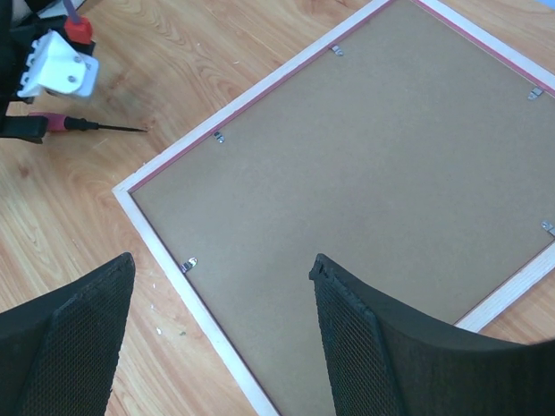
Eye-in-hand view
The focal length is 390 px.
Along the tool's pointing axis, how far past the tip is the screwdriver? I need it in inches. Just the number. 11.3
